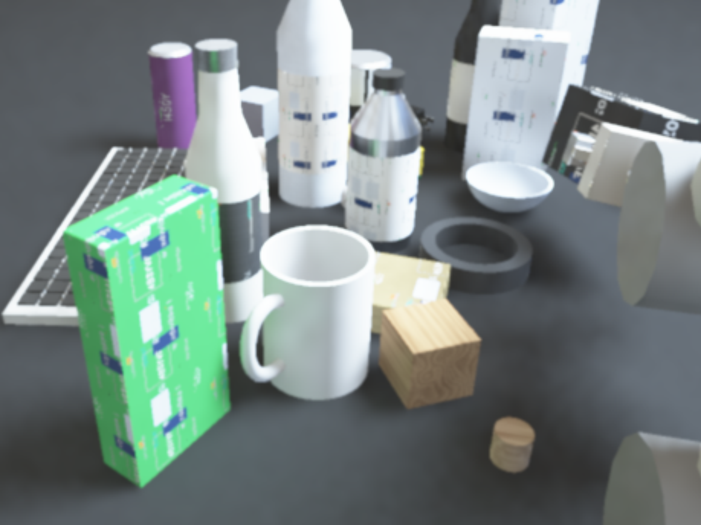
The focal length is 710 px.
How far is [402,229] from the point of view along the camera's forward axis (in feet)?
2.305

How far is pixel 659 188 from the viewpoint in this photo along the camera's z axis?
0.410 meters

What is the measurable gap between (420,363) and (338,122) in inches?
13.04

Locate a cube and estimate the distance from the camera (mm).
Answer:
(260, 112), 923 mm

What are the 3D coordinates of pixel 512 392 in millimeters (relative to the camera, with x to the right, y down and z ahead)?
(118, 96, 549)

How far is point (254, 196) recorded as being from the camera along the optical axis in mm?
557

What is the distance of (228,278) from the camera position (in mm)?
580

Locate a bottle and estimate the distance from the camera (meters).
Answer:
(313, 77), 0.710 meters

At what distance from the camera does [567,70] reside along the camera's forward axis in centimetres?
84.0

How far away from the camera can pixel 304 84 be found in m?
0.715

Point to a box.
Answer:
(515, 96)

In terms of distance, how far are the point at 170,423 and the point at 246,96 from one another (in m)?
0.583

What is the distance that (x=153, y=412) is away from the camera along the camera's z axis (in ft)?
1.436

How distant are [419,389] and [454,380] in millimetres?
28

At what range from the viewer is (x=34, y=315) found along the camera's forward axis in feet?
1.901

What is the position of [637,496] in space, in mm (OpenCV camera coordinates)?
(121, 99, 325)

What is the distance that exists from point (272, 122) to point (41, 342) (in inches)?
19.00
